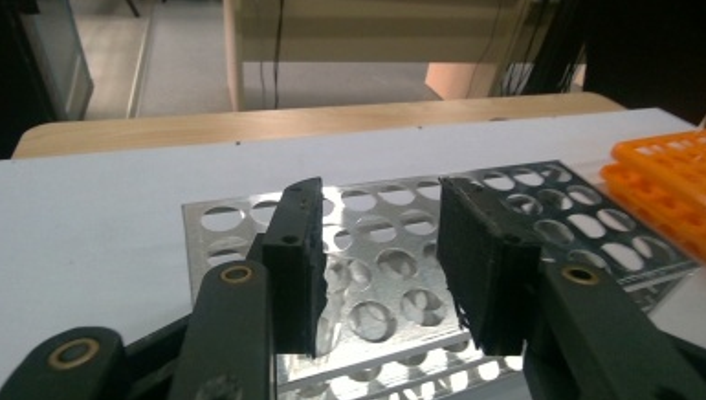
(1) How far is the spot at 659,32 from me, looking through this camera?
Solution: 44 in
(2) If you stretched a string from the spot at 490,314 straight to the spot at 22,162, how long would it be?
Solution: 15 in
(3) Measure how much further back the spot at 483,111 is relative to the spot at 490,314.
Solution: 19 in
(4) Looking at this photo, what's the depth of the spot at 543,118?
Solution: 20 in
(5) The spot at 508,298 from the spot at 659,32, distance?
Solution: 56 in
